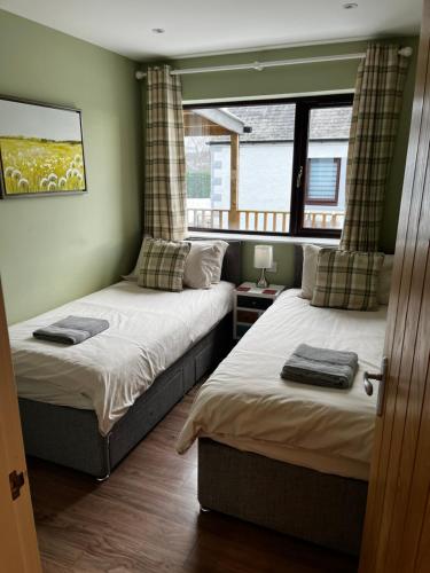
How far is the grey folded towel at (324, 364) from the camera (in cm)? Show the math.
Edges: (286, 361), (357, 373)
Physical span ≈ 34.3 cm
Apparent span = √((357 - 286)² + (373 - 361)²) = 72 px
Focal length ≈ 410 px
Distance = focal length × physical span / apparent span = 410 × 34.3 / 72 = 195.3 cm
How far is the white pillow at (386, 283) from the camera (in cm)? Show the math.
Edges: (388, 254), (382, 305)
Physical span ≈ 38.9 cm
Apparent span = √((388 - 382)² + (305 - 254)²) = 51 px
Distance = focal length × physical span / apparent span = 410 × 38.9 / 51 = 312.7 cm
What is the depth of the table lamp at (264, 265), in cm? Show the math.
Edges: (263, 244), (263, 288)
Physical span ≈ 37.6 cm
Apparent span = 288 - 244 = 44 px
Distance = focal length × physical span / apparent span = 410 × 37.6 / 44 = 350.4 cm
